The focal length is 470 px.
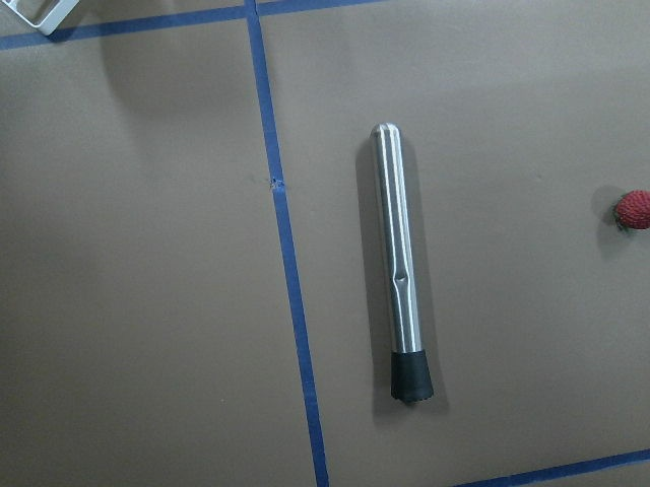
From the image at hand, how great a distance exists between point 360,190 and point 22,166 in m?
0.25

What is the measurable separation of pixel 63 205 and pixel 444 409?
13.10 inches

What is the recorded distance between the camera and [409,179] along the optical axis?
37.1 cm

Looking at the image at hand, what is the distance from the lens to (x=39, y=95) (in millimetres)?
352

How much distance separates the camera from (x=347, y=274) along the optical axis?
1.210 feet

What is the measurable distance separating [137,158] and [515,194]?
29.5 centimetres

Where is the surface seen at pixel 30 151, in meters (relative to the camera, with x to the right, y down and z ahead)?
(-0.220, -0.071, 0.352)

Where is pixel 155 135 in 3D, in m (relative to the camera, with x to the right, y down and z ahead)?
(-0.129, -0.084, 0.358)

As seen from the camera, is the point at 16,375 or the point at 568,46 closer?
the point at 16,375

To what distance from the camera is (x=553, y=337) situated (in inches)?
14.95

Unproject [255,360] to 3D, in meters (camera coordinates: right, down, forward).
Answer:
(-0.054, 0.089, 0.365)

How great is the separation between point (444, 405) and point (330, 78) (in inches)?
10.71

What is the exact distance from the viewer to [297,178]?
36.5 centimetres

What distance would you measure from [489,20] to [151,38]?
26.2 centimetres

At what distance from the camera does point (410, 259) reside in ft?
1.16

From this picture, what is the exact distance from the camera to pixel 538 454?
38.0 centimetres

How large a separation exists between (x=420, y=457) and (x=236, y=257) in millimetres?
215

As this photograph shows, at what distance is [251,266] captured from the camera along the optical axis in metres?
0.36

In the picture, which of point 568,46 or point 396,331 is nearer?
point 396,331

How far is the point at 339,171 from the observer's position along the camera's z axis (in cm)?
36.7
